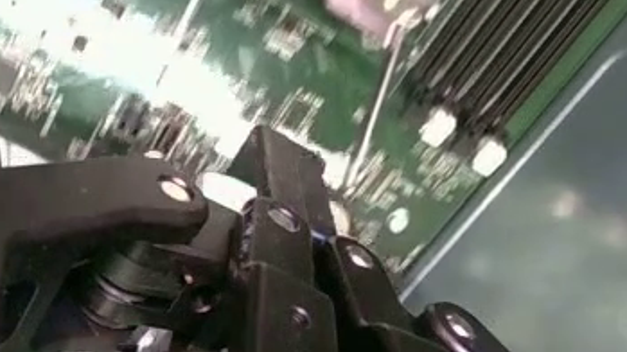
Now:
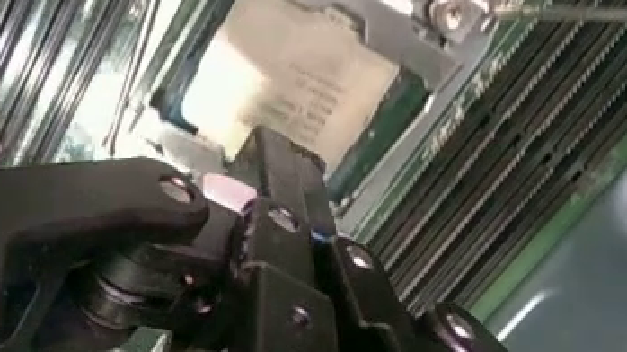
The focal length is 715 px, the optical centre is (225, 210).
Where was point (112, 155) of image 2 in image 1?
out of view
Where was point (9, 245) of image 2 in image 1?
on the gripper
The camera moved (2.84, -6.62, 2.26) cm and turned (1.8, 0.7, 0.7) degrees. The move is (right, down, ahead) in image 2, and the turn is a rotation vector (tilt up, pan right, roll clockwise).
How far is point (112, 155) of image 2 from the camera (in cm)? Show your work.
In image 1: out of view, so can't triangulate
Depth ≈ 18.9 cm
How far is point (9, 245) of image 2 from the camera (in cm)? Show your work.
In image 1: it moves with the camera, so can't triangulate
Depth ≈ 8.6 cm
